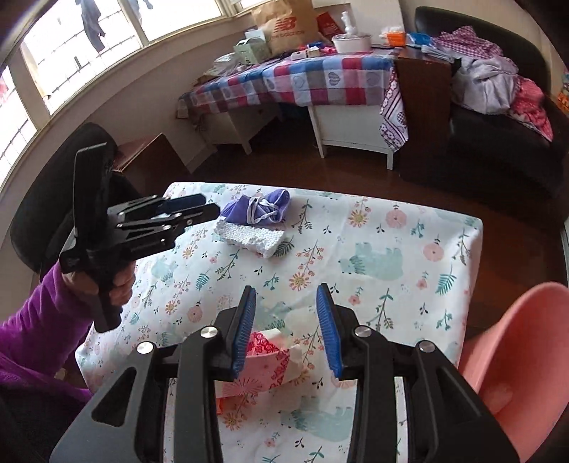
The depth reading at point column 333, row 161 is 41.6 inches.
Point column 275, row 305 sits 8.5 inches from the camera.
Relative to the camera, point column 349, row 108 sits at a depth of 30.0 inches.
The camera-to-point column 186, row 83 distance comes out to 43.9 inches.
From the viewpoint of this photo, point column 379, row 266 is 8.0 inches away.
